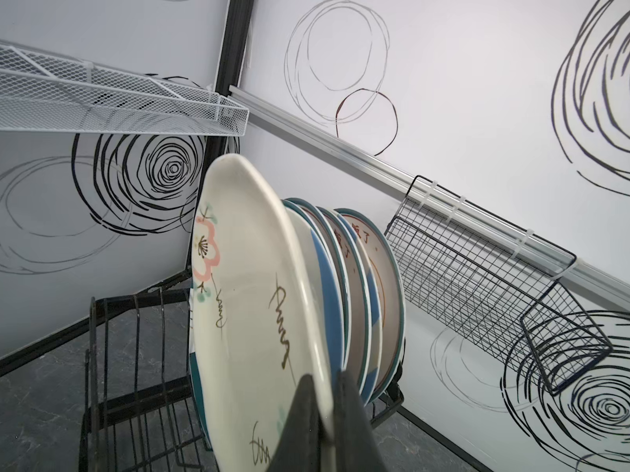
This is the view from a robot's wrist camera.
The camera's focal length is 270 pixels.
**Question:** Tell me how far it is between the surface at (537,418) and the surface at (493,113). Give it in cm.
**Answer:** 54

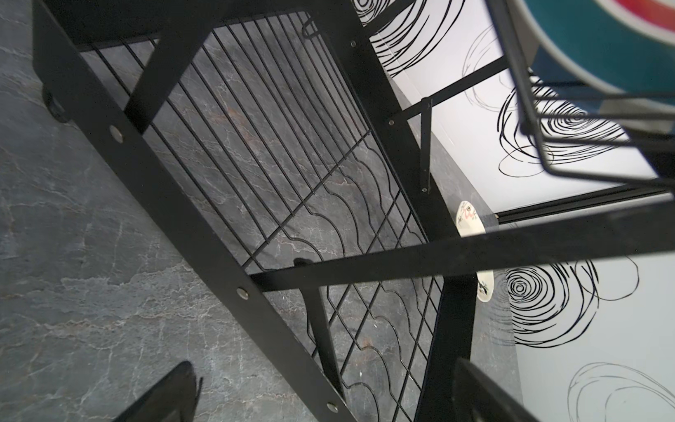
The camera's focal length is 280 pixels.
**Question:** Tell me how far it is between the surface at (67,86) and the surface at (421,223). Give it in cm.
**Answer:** 39

